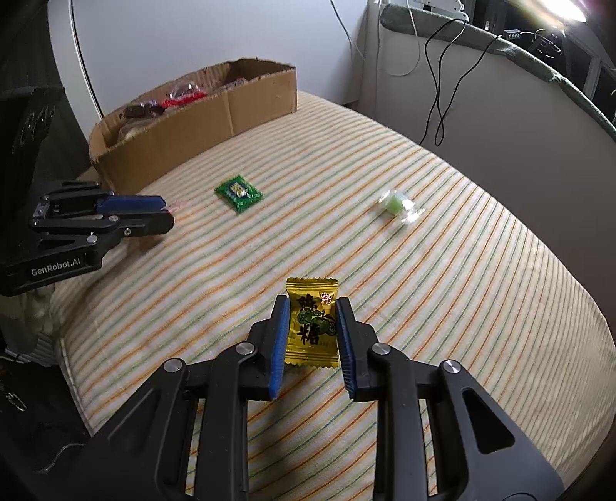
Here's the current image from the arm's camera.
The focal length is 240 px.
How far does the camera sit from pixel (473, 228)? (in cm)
17.0 cm
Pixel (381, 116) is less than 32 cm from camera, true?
no
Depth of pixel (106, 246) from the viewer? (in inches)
4.0 in
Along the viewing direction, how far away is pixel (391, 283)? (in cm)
14.6 cm
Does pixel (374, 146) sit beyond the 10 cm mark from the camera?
yes
